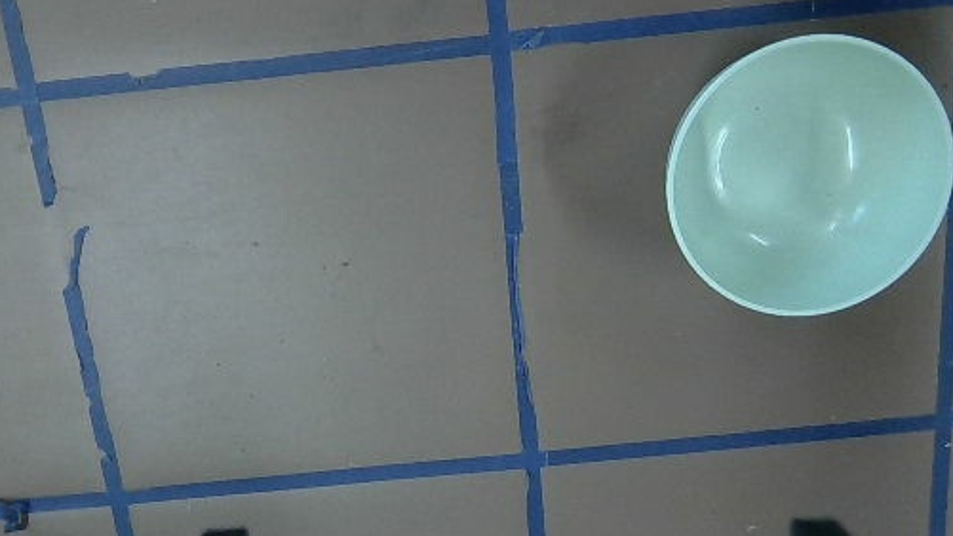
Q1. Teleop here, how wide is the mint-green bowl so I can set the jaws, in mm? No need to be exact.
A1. Close to 135 mm.

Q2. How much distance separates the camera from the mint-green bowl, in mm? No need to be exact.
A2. It's roughly 462 mm from the lens.

